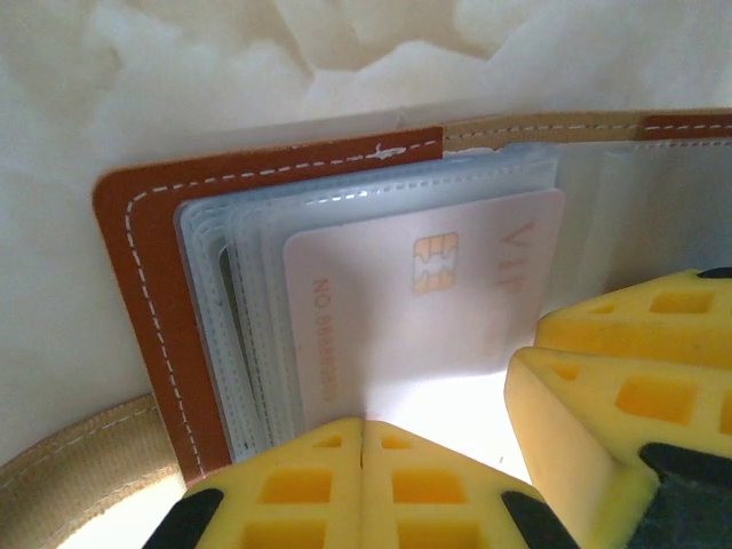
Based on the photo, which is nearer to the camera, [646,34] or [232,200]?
[232,200]

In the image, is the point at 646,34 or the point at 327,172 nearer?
the point at 327,172

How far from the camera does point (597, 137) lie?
91mm

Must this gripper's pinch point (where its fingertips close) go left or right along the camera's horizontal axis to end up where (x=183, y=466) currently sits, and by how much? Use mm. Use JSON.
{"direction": "left", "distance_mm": 35}

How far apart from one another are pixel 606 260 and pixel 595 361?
0.031 m

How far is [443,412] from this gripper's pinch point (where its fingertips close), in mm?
20

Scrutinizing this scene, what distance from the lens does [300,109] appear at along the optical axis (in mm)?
72

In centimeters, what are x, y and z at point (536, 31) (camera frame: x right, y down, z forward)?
(3.4, -4.6, 8.4)

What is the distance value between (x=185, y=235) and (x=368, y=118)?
36mm

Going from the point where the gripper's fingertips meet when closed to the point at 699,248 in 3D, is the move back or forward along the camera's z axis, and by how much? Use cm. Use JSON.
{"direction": "forward", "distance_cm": 1.8}

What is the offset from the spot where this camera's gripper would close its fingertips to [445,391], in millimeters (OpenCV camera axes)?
(18, -10, 4)

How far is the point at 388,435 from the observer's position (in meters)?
0.083

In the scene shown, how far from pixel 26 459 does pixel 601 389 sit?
99 mm

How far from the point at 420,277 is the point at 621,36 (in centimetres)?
6.8

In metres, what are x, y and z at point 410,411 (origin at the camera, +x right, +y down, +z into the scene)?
(0.011, 0.029, 0.097)

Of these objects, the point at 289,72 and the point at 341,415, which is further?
the point at 341,415

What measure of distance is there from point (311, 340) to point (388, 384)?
0.021 meters

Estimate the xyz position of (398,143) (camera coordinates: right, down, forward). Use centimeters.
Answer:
(0.7, -2.3, 7.6)

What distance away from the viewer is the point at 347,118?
2.99 inches

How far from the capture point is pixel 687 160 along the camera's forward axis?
0.321 ft

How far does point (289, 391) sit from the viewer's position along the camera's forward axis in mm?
83

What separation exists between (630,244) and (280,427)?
0.087 m

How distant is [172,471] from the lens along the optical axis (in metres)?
0.091

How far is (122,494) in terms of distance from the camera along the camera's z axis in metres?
0.087

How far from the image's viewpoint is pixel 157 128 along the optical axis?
65 mm
